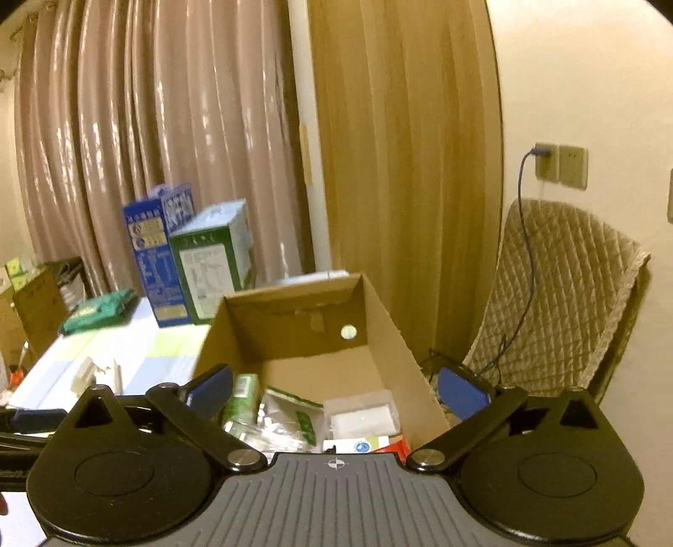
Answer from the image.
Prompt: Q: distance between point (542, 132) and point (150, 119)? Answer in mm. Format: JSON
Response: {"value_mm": 1578}

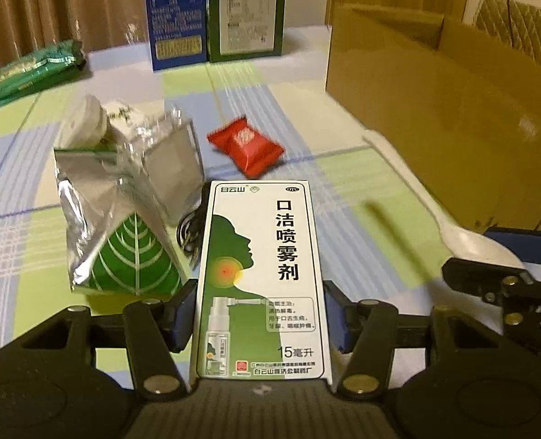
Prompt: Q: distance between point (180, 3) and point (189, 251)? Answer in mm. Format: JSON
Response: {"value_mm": 378}

